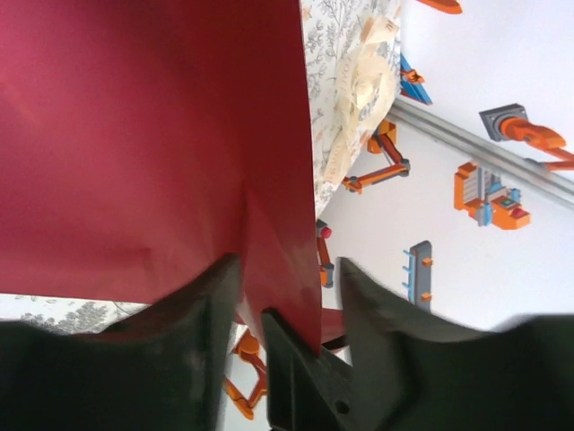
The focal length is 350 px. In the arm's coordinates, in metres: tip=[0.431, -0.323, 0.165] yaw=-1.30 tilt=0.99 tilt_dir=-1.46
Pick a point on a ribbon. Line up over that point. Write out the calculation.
Ribbon: pixel (365, 78)
Where the gripper would land: (81, 135)
Error right in the image ≈ 0.360 m
Error up in the image ≈ -0.176 m, after correcting for the viewing angle (in raw pixels, the point is above the landing spot)
Image right, in the arm's axes = (cos(yaw), sin(yaw)) = (cos(-1.30), sin(-1.30)) = (0.267, -0.964)
Image up, in the arm's axes = (-sin(yaw), cos(yaw)) = (0.964, 0.267)
Move = error right × image right + error up × image up = 0.360 × (0.267, -0.964) + (-0.176) × (0.964, 0.267) = (-0.074, -0.394) m
Target = tip + move = (0.431, -0.323) + (-0.074, -0.394) = (0.357, -0.717) m
Length of the move = √((-0.074)² + (-0.394)²) = 0.401 m
Already lined up (within 0.02 m)? 0.401 ≥ 0.02, so no
